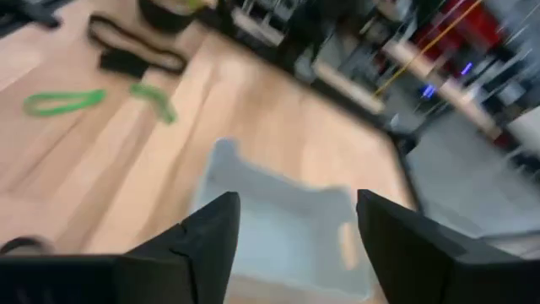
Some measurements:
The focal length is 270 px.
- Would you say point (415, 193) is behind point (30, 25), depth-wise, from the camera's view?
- Yes.
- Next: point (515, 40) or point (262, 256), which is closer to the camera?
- Point (262, 256).
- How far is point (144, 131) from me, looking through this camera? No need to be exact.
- 332mm.
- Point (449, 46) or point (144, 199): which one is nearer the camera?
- Point (144, 199).
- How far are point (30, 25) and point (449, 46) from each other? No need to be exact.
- 4130mm.
